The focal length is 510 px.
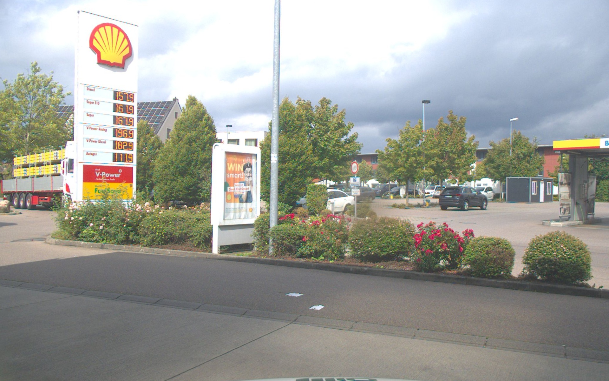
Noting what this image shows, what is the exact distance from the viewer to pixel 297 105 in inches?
1078

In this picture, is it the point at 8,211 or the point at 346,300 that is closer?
the point at 346,300

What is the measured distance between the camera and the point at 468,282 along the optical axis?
8.76 meters

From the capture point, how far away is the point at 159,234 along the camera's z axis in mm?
13268

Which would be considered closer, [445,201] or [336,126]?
[336,126]

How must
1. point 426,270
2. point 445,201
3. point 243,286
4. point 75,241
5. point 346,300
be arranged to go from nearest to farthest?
point 346,300
point 243,286
point 426,270
point 75,241
point 445,201

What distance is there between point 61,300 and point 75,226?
27.1ft

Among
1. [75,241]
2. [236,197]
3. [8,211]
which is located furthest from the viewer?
[8,211]

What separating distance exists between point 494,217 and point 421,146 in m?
13.1

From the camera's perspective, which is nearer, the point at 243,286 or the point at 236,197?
the point at 243,286

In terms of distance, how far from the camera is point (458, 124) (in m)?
42.5

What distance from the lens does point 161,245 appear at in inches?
527

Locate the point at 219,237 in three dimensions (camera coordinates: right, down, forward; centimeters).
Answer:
(-228, 122, 1300)

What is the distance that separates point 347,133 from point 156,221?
19.7 meters

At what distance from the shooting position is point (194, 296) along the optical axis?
25.0ft

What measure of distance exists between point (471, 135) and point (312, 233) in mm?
33813

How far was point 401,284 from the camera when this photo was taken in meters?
8.67

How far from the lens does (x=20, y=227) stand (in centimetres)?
2100

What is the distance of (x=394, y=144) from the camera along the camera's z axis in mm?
40340

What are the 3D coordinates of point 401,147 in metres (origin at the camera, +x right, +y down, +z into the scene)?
(7.01, -2.87, 39.03)

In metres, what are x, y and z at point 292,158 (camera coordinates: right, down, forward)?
(-0.86, -1.40, 26.54)

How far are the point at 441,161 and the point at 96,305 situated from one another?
128ft

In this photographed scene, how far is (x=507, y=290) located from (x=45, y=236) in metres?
16.5
